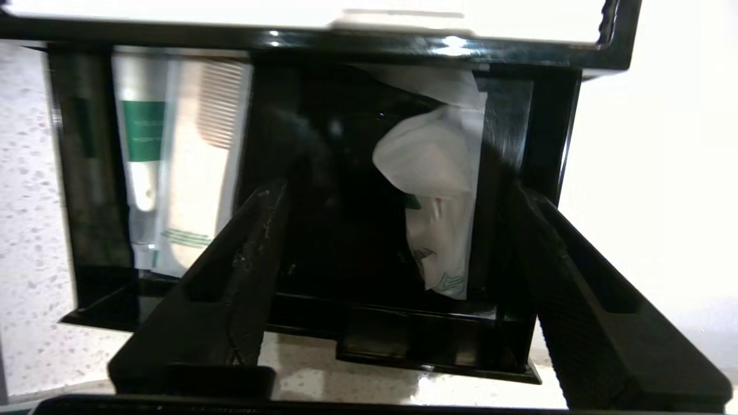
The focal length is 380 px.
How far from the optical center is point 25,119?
0.680ft

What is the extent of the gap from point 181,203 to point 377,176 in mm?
99

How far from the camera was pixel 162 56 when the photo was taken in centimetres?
16.9

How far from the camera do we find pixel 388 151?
6.79 inches

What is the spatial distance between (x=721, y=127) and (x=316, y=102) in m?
0.211

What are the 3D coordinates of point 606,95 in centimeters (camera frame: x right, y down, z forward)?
(12.5, -6.0, 19.4)

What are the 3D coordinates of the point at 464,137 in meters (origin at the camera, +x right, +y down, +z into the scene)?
(0.044, -0.033, 0.171)

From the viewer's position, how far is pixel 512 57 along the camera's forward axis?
0.117 metres

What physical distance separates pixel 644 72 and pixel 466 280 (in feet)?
0.467

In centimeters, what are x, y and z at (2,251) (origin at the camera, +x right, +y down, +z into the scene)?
(-22.0, 2.5, 22.2)

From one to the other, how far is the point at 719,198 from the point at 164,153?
29.0cm

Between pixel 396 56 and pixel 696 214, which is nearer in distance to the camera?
pixel 396 56

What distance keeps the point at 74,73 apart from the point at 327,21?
0.390 ft

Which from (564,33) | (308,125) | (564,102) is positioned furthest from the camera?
(308,125)

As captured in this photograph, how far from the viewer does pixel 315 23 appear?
12.0cm

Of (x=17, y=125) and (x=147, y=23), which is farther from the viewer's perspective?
(x=17, y=125)

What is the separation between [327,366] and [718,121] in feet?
0.817

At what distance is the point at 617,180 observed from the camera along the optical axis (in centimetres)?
20.0

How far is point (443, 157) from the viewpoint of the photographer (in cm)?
16.8

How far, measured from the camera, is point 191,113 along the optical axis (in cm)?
17.6

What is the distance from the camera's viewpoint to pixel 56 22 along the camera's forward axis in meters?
0.128

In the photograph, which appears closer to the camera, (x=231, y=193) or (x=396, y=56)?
(x=396, y=56)

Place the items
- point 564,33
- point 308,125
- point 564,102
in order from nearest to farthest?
point 564,33 → point 564,102 → point 308,125
